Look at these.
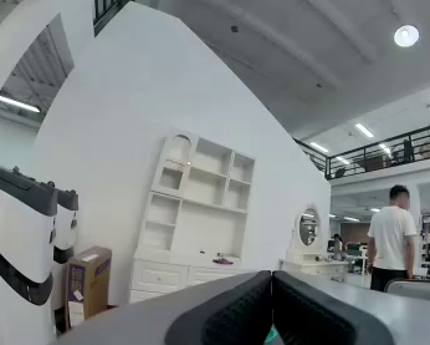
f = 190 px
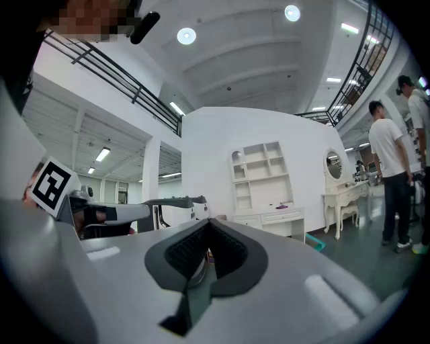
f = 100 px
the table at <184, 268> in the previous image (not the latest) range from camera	1.3m.
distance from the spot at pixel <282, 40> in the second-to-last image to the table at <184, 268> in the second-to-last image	5.4m.
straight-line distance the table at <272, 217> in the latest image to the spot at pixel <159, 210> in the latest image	1.4m.
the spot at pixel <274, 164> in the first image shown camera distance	2.4m.
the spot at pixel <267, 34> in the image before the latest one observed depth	4.1m.
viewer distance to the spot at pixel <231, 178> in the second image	2.0m.
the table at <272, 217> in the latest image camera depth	1.1m.
